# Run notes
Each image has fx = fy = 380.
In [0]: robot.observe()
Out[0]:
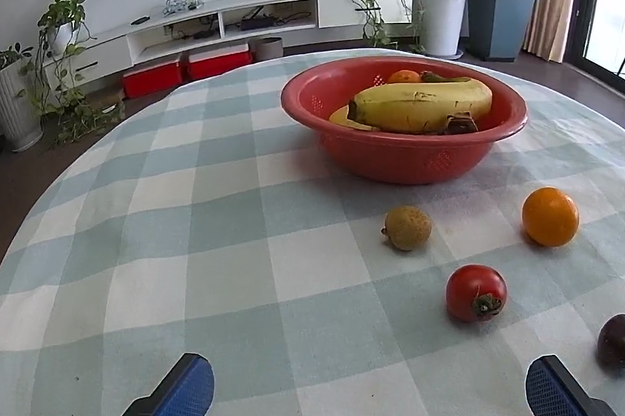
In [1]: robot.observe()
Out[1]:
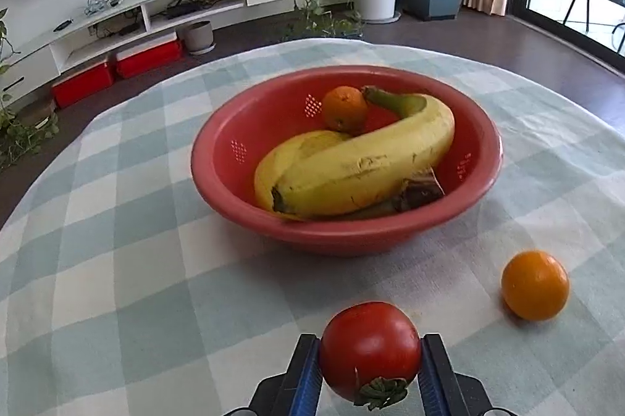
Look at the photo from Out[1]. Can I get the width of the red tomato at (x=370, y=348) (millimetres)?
30 mm

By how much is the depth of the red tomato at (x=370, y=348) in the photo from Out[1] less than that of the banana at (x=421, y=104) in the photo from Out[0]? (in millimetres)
117 mm

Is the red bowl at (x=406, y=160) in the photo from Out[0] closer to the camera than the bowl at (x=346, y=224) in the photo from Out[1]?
No

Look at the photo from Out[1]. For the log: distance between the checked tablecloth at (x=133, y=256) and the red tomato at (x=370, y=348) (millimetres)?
206 mm

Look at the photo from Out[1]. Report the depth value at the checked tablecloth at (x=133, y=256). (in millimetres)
228 mm

